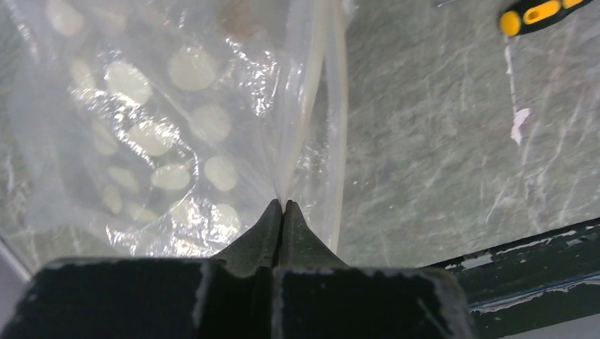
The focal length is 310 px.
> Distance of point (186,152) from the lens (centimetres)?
27.7 centimeters.
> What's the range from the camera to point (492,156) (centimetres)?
27.6 centimeters.
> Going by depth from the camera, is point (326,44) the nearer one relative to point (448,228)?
Yes.
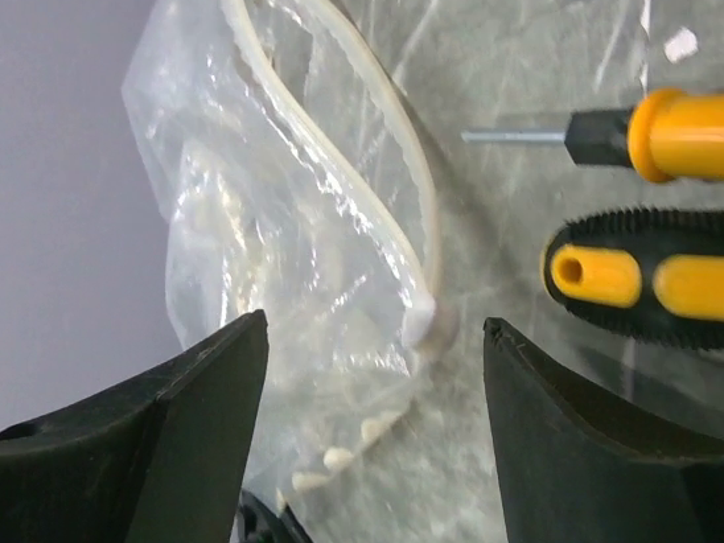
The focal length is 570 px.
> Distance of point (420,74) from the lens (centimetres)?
20.3 centimeters.
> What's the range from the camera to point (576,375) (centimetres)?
9.8 centimeters.
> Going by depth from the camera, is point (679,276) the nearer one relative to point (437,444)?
Yes.
